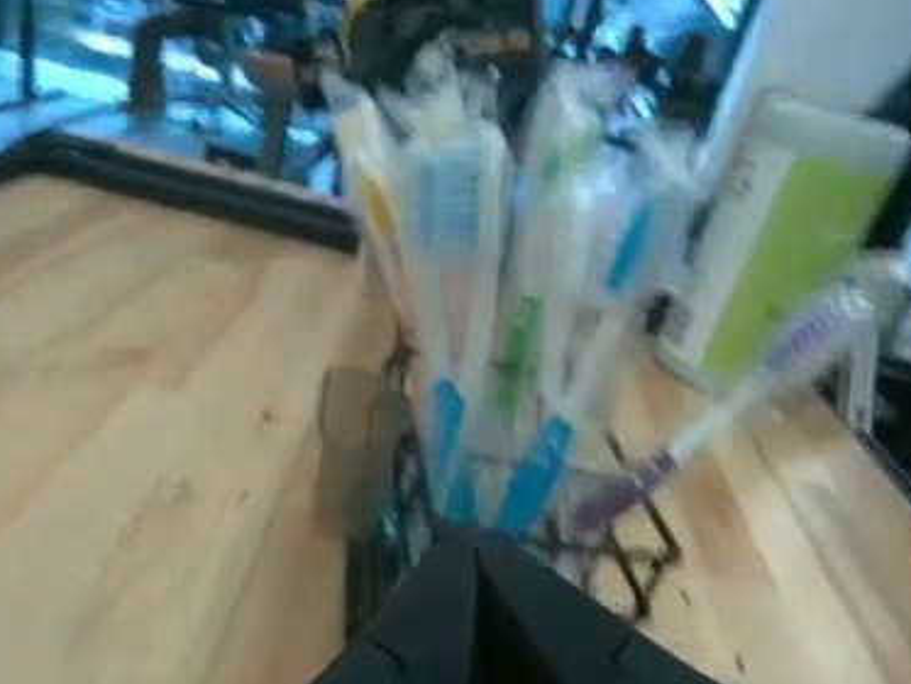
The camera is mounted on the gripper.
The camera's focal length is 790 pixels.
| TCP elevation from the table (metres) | 0.153 |
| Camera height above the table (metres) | 0.219 |
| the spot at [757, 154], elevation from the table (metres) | 0.177 |
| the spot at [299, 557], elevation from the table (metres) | 0.000 |
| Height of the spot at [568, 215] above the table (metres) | 0.181 |
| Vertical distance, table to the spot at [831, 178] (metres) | 0.177 |
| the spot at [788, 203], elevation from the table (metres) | 0.155 |
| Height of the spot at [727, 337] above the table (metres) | 0.054 |
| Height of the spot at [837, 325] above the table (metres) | 0.169 |
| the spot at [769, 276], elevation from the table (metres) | 0.105 |
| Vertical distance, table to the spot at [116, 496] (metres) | 0.000 |
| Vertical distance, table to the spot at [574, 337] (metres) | 0.152 |
